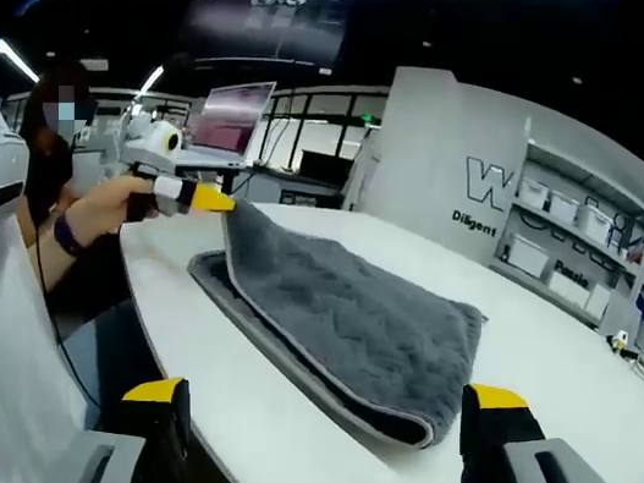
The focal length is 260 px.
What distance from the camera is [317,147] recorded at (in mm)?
4484

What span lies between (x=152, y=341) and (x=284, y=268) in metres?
0.20

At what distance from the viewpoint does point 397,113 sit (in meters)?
2.80

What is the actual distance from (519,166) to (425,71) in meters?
1.78

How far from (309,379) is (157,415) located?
14.3cm

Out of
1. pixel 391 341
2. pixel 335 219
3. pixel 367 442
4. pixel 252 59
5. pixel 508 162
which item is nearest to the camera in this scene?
pixel 367 442

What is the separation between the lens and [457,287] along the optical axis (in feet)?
1.85

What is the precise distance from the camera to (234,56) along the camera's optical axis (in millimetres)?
603

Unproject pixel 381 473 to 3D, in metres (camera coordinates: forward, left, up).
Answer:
(0.115, -0.040, -0.150)

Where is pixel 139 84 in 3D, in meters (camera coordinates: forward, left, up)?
(4.268, 4.362, 3.985)

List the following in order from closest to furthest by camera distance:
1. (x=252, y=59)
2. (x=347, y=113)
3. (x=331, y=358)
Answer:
(x=331, y=358), (x=252, y=59), (x=347, y=113)

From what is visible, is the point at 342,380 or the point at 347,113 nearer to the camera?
the point at 342,380

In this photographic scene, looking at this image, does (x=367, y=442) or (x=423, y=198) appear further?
(x=423, y=198)

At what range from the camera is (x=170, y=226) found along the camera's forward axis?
1.462 feet

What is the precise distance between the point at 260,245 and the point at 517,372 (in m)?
0.41

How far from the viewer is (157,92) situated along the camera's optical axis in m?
4.68

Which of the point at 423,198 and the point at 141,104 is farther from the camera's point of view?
the point at 141,104

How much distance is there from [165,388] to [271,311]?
0.19m

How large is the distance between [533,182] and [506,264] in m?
0.79

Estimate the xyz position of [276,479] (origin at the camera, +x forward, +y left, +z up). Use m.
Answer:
(0.100, 0.026, -0.136)

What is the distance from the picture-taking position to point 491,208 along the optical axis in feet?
7.60

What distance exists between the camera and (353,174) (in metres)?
2.86

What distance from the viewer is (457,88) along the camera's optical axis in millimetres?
2397
